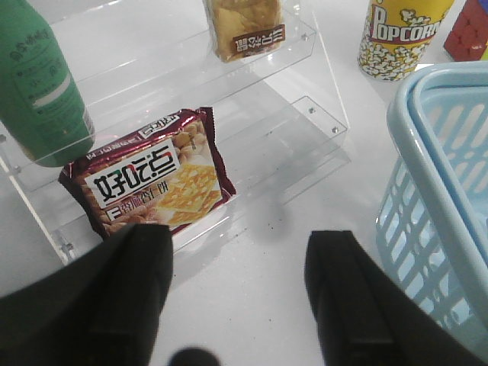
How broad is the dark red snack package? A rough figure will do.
Around 134 mm.

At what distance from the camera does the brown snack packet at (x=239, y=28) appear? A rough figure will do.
Around 394 mm.

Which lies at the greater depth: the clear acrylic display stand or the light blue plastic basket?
The clear acrylic display stand.

